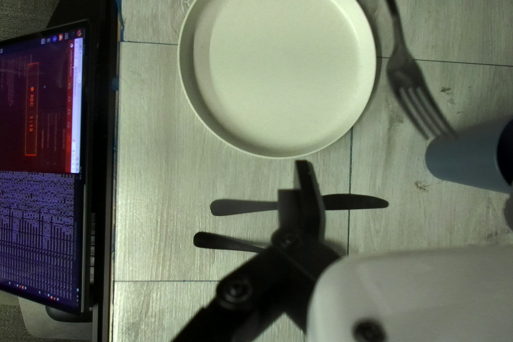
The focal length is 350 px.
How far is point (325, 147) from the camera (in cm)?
44.6
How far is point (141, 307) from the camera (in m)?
0.446
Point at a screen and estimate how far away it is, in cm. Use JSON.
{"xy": [36, 96], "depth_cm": 46.1}
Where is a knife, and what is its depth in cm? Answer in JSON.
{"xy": [357, 203], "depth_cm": 47.2}
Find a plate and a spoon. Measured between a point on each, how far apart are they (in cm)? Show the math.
Plate: at (279, 70), depth ≈ 45.8 cm
Spoon: at (222, 241), depth ≈ 45.4 cm
Gap in the image plane ≈ 23.7 cm
Depth gap = 45.8 − 45.4 = 0.4 cm
Total distance = √(gap in the image plane² + depth gap²) = √(23.7² + 0.4²) = 23.7 cm
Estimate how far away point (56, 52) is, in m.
0.445
